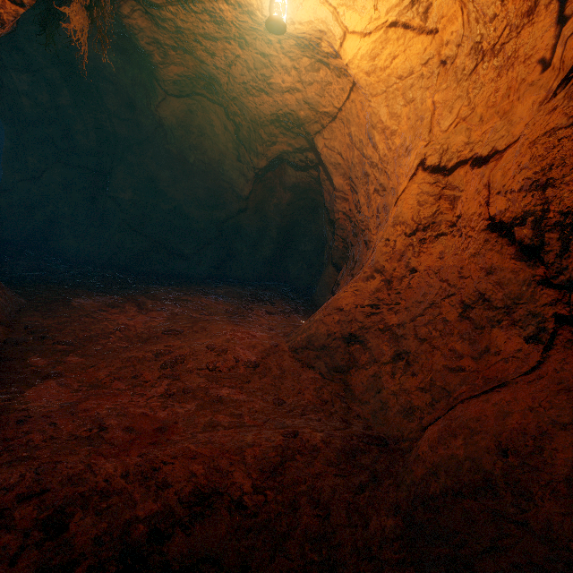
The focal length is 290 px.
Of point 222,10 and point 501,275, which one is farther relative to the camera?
point 222,10

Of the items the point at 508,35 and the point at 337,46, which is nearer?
the point at 508,35

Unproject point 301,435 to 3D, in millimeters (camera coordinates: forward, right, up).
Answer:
(1899, 98, -988)

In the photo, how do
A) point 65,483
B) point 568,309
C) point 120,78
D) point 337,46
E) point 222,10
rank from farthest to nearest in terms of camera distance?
point 120,78
point 222,10
point 337,46
point 568,309
point 65,483

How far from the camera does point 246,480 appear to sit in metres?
1.43

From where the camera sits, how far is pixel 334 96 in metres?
5.14

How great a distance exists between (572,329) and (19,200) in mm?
10628

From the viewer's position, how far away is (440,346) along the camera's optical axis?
2.33 m

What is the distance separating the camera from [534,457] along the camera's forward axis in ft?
3.90

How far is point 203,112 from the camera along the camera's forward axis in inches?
277

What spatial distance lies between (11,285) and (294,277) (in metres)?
6.35

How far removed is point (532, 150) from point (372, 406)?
2191 millimetres

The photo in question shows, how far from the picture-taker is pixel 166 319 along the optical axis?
13.8 feet

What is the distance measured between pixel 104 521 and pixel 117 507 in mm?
74

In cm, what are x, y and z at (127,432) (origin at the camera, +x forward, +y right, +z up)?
(187, -104, -96)

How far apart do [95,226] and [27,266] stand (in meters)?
2.16

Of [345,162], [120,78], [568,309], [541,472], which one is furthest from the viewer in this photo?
[120,78]

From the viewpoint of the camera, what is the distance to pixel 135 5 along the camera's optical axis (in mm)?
4750

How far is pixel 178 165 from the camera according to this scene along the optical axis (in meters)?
7.82

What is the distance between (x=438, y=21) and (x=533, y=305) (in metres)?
3.22

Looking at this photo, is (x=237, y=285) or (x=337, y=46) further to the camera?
(x=237, y=285)

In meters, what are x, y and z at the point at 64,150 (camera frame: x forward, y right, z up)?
(7.55, -5.84, 3.58)

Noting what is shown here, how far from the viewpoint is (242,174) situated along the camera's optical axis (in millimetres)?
7762
